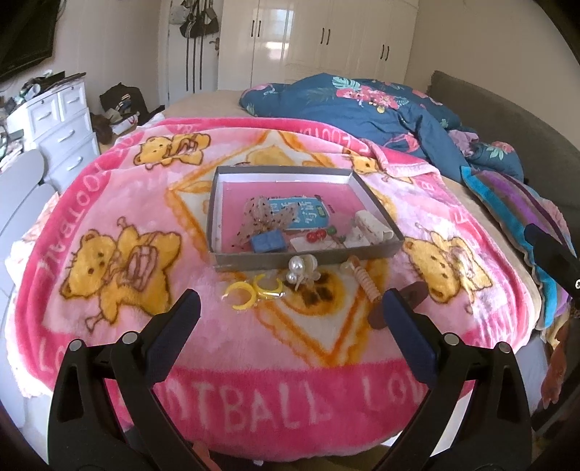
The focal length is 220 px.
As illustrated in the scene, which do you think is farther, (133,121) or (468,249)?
(133,121)

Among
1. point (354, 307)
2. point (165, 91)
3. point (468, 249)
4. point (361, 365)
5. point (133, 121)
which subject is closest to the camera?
point (361, 365)

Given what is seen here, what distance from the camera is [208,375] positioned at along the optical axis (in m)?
0.18

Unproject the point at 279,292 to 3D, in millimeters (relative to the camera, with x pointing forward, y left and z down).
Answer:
(265, 13, 76)

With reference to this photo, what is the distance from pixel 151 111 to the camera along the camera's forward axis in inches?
93.14

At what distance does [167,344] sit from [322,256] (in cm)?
24.9

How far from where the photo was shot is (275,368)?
0.665 ft

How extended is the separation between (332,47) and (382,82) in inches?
62.19

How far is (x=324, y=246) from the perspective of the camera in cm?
33.9

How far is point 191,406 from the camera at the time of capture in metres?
0.15

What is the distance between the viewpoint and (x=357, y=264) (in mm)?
316

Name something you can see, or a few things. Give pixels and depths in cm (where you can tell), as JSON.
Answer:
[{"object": "striped cloth", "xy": [508, 203]}, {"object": "pink blanket", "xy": [109, 217], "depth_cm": 31.6}, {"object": "beaded spiral clip", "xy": [363, 281], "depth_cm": 29.1}, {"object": "blue floral duvet", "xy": [363, 105], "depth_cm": 61.8}, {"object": "brown flat clip", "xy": [416, 293], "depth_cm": 27.5}, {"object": "shallow grey box", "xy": [264, 260], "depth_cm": 28.6}]

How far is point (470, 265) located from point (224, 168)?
0.55m

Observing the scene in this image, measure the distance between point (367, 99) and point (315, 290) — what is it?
0.65 metres

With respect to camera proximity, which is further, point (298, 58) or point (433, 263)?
point (298, 58)

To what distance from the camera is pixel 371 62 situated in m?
2.07

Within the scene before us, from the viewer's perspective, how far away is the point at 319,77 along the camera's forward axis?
2.328 ft

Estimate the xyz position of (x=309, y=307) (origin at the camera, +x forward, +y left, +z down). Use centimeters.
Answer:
(26.6, -2.4, 9.5)
